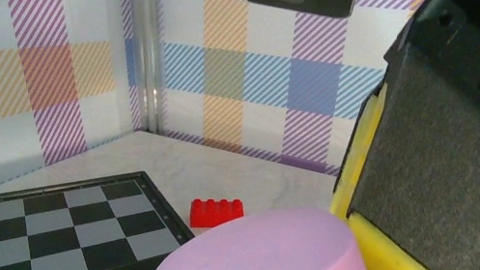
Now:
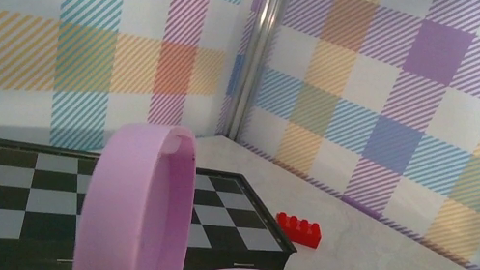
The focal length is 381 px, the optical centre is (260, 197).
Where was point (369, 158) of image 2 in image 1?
[295, 108]
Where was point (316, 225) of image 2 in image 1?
[237, 201]
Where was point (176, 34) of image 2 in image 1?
[33, 37]
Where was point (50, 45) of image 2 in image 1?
out of view
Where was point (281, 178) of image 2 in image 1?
[206, 158]
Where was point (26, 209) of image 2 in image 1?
out of view
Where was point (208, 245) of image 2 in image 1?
out of view
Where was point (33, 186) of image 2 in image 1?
out of view
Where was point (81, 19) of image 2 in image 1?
out of view
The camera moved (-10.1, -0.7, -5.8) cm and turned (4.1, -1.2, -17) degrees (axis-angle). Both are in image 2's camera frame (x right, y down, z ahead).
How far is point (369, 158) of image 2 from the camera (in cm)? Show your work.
In image 1: (295, 108)
Lens distortion: small
With the camera's turn undone = (295, 108) rotated by (-4.1, 1.2, 17) degrees = (323, 151)
Shift in x = 323 - 369 = -46 px
Pixels from centre = 323 - 260 = 63 px
Depth = (focal length × move right - pixels from centre × move ahead) / shift = (381 × (-10.1) - 63 × (-5.8)) / (-46) = (-3848.1 - (-365.4)) / (-46) = -3482.7 / (-46) = 75.7 cm
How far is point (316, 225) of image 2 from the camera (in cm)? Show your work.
In image 1: (237, 201)
Lens distortion: small
With the camera's turn undone = (237, 201) rotated by (-4.1, 1.2, 17) degrees = (241, 222)
Shift in x = 241 - 316 = -75 px
Pixels from centre = 241 - 260 = -19 px
Depth = (focal length × move right - pixels from centre × move ahead) / shift = (381 × (-10.1) - (-19) × (-5.8)) / (-75) = (-3848.1 - 110.2) / (-75) = -3958.3 / (-75) = 52.8 cm
